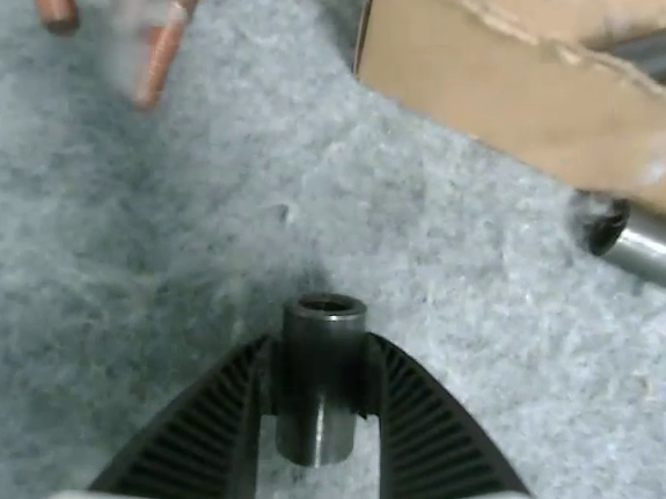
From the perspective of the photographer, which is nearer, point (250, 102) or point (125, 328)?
point (125, 328)

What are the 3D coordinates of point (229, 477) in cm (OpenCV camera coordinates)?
(-1.6, 3.6, 8.4)

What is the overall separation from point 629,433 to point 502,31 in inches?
4.21

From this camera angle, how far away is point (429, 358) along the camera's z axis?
0.14 m

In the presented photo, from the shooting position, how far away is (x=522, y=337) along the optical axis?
0.459ft

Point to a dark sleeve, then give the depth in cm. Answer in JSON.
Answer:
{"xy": [321, 394], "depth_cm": 11.2}

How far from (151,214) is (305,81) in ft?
0.19

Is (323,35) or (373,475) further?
(323,35)

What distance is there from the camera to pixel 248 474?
9.3cm

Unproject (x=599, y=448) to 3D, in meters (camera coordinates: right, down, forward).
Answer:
(0.069, 0.052, 0.134)

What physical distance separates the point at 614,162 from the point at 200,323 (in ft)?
0.38

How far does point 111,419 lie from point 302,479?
1.86 inches

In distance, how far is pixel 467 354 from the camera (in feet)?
0.45

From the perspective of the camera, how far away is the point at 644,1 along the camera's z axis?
0.18 m

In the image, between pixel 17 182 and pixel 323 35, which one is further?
pixel 323 35

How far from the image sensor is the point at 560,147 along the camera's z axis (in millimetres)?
143

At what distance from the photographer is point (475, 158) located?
154 millimetres

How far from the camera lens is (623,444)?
135 mm
